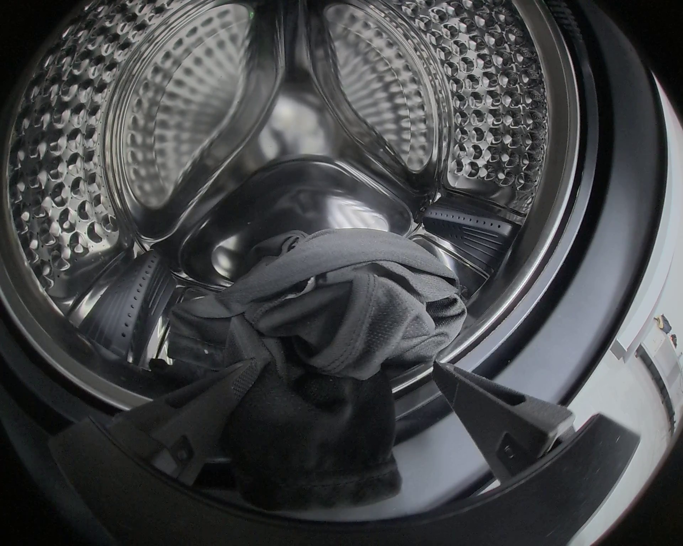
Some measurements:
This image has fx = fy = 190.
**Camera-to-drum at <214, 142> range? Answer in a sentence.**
The distance from the camera to the drum at <214, 142> is 144 mm.

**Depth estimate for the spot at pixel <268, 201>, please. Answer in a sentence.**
The camera depth at the spot at pixel <268, 201> is 196 mm.

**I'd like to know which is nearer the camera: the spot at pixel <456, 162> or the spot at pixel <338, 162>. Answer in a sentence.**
Comparing how far the spot at pixel <456, 162> and the spot at pixel <338, 162> are from the camera, the nearer is the spot at pixel <338, 162>.

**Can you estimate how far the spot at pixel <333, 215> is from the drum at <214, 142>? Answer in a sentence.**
As the crow flies, the drum at <214, 142> to the spot at pixel <333, 215> is 169 mm.

